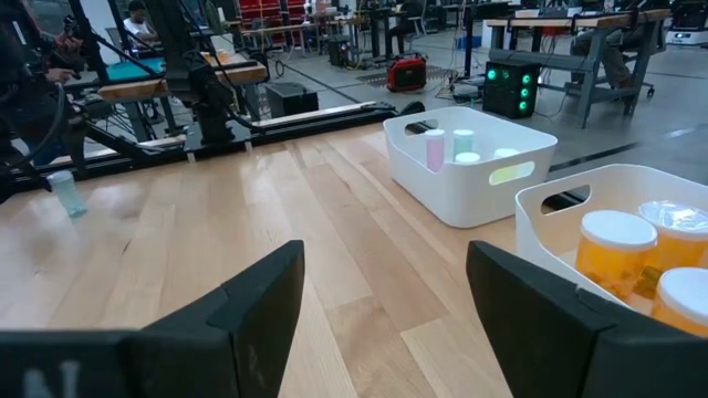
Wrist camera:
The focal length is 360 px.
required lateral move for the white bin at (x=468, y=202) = Right
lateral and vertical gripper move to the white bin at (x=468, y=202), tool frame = Right 4 inches and down 3 inches
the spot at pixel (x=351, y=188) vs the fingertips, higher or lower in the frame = Higher
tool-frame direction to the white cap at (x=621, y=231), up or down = Down
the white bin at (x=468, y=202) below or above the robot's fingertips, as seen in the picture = Above
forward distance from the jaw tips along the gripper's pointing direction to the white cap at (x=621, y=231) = 5 inches
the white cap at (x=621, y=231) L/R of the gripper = Right
